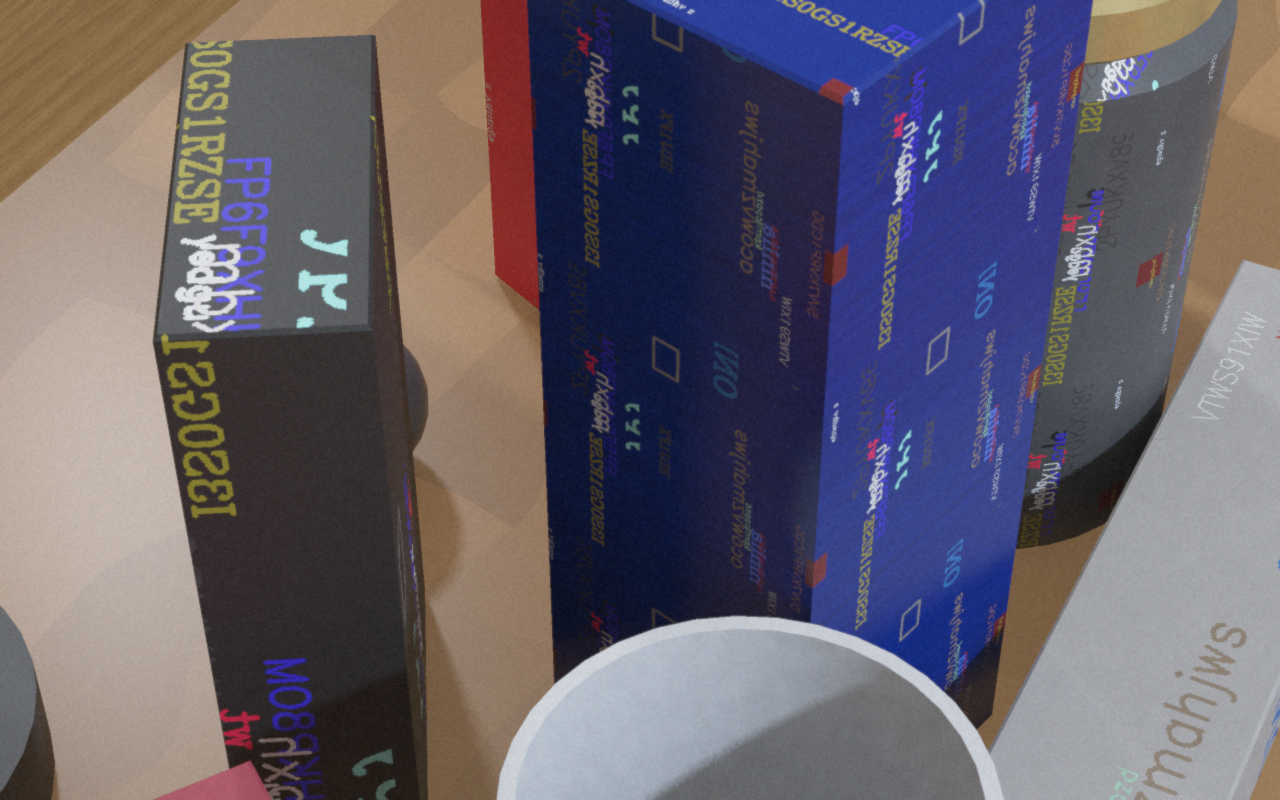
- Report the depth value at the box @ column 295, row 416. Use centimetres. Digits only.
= 41.6
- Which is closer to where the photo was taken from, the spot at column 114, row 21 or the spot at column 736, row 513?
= spot at column 736, row 513
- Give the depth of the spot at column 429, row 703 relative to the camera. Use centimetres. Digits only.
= 54.5
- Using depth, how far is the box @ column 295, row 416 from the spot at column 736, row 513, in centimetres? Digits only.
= 8.1
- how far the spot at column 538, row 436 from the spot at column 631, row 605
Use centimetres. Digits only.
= 13.3
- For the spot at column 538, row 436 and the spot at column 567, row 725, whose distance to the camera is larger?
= spot at column 538, row 436
